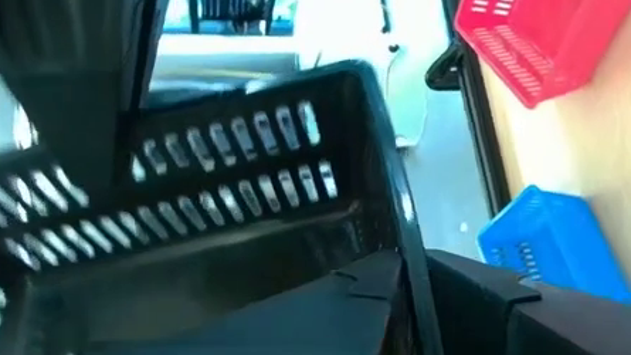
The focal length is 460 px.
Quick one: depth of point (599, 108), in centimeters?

37.6

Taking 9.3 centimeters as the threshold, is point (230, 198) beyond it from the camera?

Yes.

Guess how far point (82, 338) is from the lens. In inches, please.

7.1

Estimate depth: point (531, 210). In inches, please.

16.2

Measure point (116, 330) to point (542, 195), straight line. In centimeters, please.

35.3

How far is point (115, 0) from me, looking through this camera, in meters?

0.120

